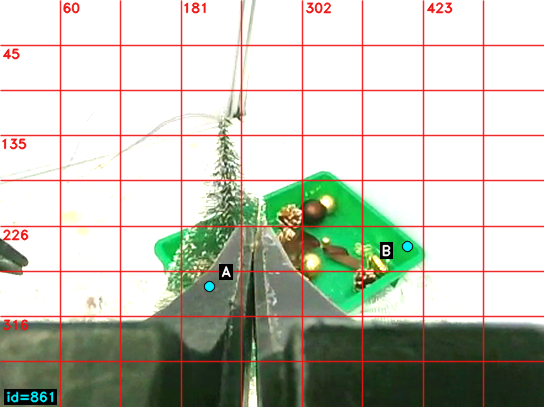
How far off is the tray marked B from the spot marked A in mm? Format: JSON {"answer_mm": 760}
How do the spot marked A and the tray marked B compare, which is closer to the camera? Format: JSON {"answer": "spot marked A"}
